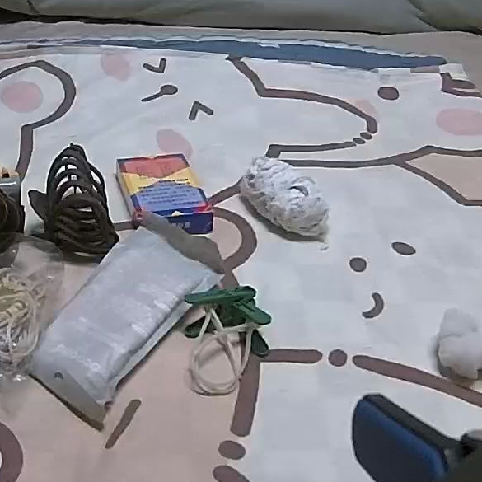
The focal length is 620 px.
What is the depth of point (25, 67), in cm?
62.3
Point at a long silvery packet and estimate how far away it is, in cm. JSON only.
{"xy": [116, 335], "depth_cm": 38.2}
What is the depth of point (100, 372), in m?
0.36
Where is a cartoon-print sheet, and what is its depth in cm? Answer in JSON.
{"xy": [393, 188], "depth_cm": 51.1}
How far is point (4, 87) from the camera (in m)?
0.61
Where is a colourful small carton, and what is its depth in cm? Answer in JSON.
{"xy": [163, 190], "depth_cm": 48.5}
